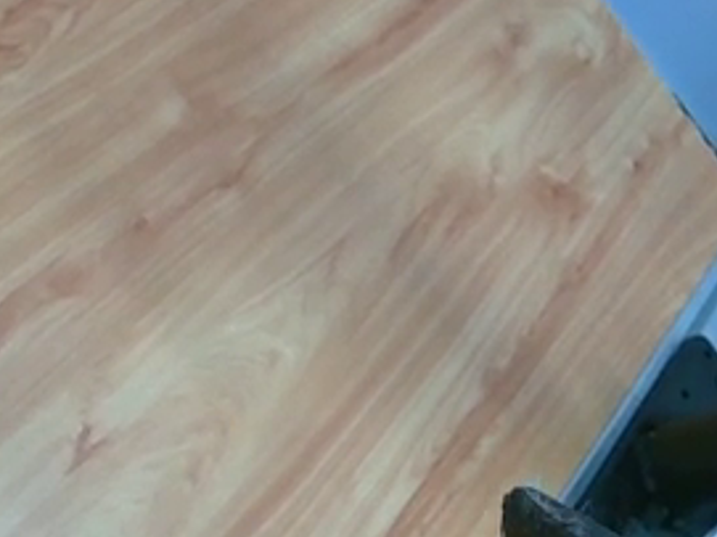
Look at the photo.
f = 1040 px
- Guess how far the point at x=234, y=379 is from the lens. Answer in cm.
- 48.4 centimeters.
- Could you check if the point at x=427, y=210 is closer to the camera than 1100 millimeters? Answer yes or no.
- Yes.
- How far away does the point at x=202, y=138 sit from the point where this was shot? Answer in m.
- 0.518 meters.
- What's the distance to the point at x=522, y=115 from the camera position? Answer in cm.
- 67.1 centimeters.
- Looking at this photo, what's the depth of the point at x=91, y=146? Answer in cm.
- 47.8 centimeters.
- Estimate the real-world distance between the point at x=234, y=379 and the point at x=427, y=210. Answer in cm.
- 16.9 centimeters.
